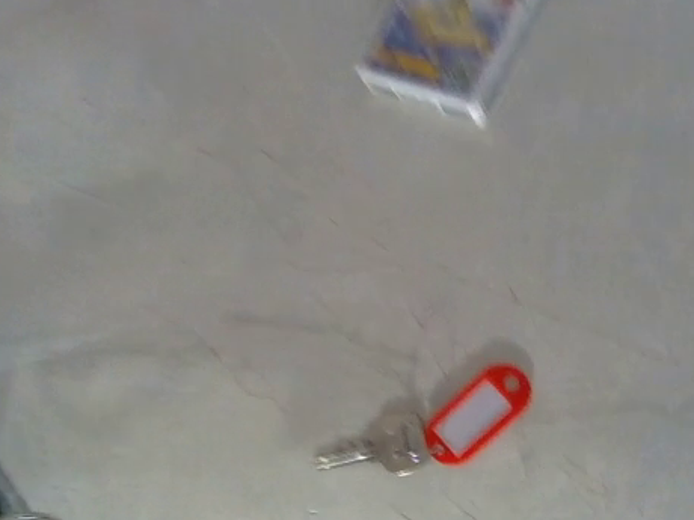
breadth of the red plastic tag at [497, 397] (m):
0.02
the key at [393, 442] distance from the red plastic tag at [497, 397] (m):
0.05
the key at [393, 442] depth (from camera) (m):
0.25
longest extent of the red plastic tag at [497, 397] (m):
0.05
